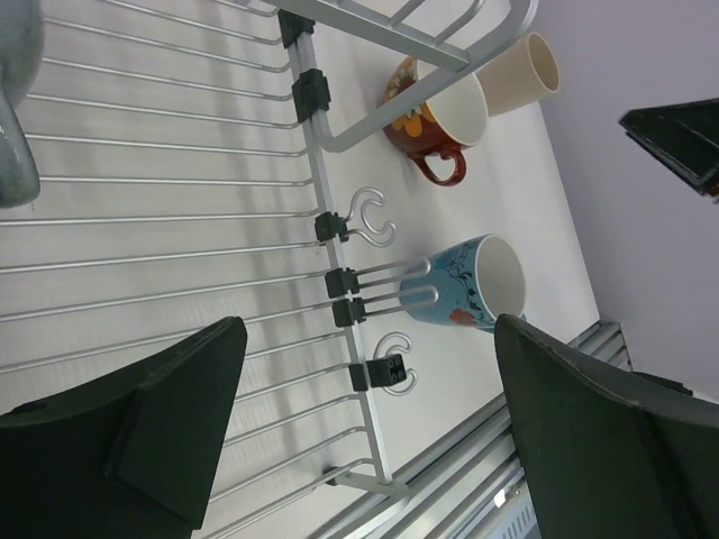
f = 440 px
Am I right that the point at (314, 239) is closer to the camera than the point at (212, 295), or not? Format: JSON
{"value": false}
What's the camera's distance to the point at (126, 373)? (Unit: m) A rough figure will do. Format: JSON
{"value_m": 0.09}
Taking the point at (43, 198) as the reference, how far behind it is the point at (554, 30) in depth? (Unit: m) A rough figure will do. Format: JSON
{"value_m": 0.51}
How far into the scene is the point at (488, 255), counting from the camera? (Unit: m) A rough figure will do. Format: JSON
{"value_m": 0.42}
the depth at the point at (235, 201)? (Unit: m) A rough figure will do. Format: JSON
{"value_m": 0.35}
